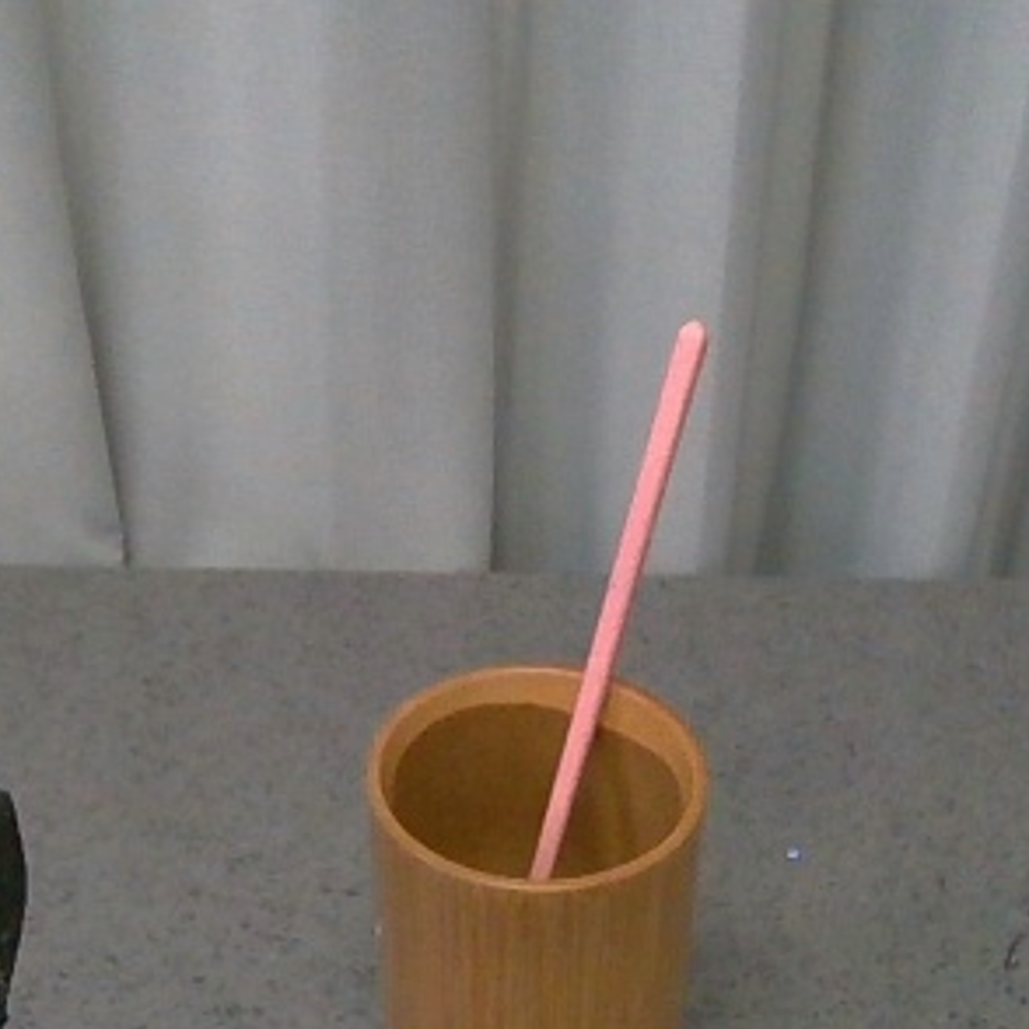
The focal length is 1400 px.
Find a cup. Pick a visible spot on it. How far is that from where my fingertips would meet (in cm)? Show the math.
Where the fingertips would meet: at (565, 830), depth ≈ 10.0 cm
Cup: at (537, 992), depth ≈ 32.3 cm
Forward = object depth − fingertip depth = 32.3 − 10.0 = 22.3 cm
Right of the fingertips ≈ 1.1 cm
Down from the fingertips ≈ 8.8 cm
Straight-line distance = √(forward² + right² + down²) = √(22.3² + 1.1² + 8.8²) = 24.0 cm
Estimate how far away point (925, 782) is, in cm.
52.5
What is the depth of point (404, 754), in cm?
35.1
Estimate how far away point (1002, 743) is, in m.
0.543
